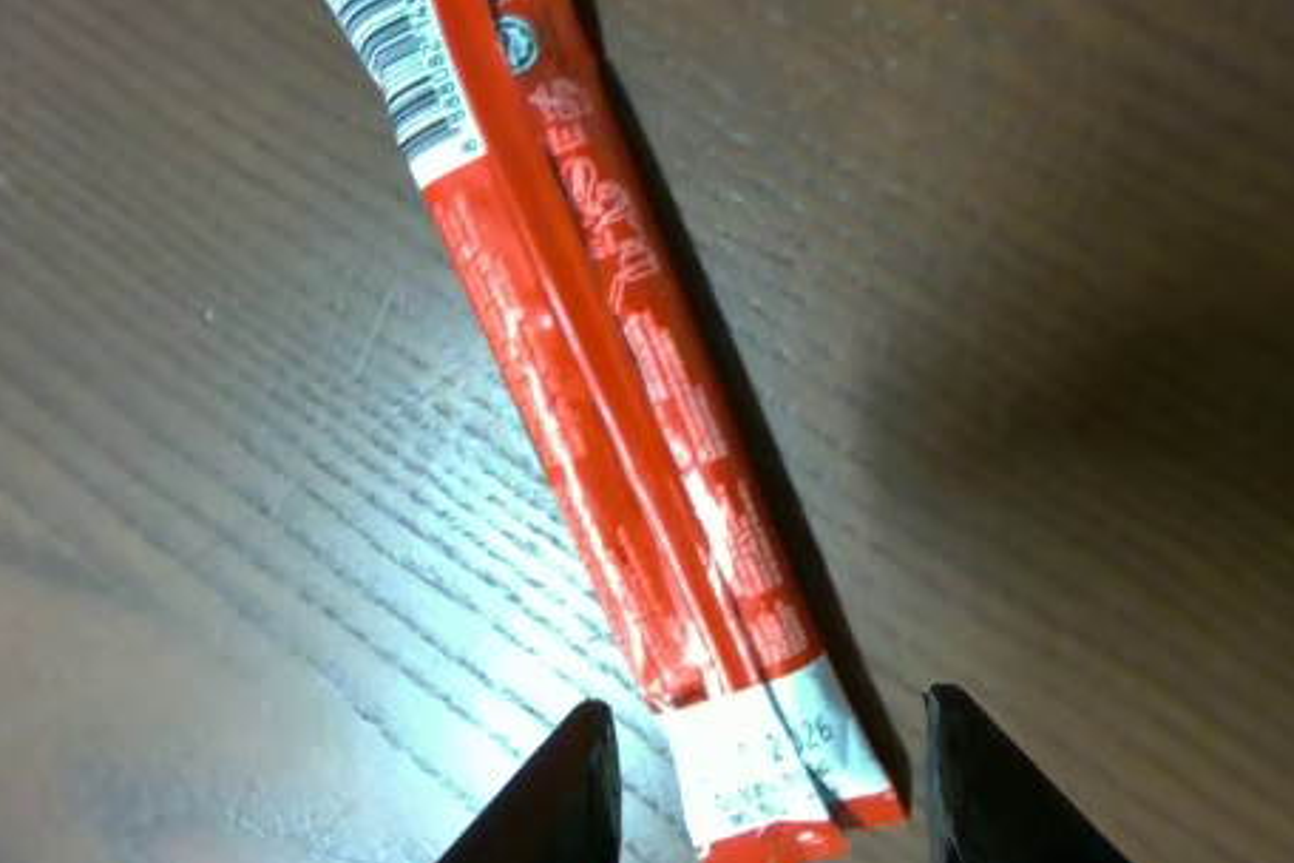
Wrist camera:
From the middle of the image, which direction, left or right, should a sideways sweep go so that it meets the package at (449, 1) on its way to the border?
left
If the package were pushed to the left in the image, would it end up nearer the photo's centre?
no
